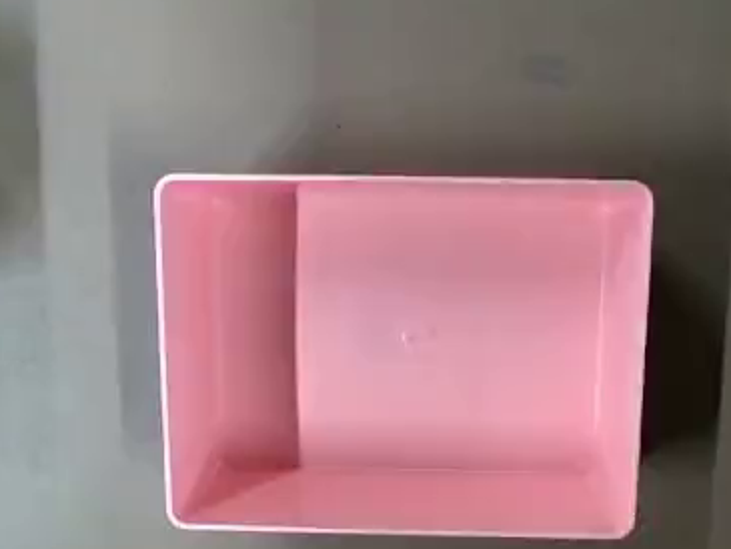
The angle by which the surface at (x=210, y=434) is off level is 85°.
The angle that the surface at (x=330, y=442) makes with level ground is 1°.
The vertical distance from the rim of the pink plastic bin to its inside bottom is 10 cm.
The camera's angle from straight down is 8°.
